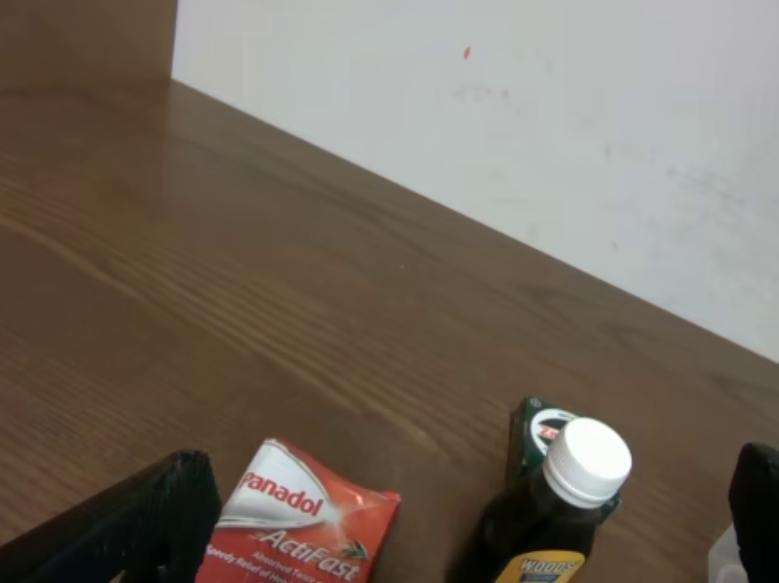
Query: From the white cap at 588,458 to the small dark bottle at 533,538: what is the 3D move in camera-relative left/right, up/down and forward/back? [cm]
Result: 1.9 centimeters left, then 3.6 centimeters down, then 1.2 centimeters forward
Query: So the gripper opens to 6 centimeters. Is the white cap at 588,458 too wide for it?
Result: no
